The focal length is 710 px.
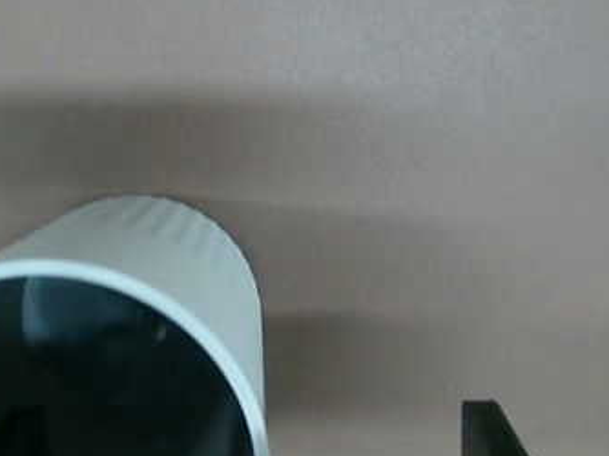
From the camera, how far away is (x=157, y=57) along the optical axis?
0.686ft

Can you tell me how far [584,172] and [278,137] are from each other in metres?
0.097

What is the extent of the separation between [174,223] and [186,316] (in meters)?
0.060

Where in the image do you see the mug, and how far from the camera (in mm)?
(61,422), 215 mm

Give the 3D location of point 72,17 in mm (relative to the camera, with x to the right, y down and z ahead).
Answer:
(-70, -63, 206)

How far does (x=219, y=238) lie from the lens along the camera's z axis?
8.30 inches

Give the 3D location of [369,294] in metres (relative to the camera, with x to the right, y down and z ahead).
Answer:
(0.020, 0.021, 0.228)

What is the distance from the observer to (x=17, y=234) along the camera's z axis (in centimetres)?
21.9

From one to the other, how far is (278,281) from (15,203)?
8.5 cm

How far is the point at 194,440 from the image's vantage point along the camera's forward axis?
217 mm

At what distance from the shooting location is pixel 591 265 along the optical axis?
9.00 inches

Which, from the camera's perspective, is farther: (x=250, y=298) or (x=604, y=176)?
(x=604, y=176)

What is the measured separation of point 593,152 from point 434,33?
63 mm

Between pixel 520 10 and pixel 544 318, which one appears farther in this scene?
pixel 544 318

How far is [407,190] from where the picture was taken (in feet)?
0.725

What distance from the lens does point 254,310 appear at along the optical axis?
7.88 inches

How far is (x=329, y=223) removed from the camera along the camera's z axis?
0.222m
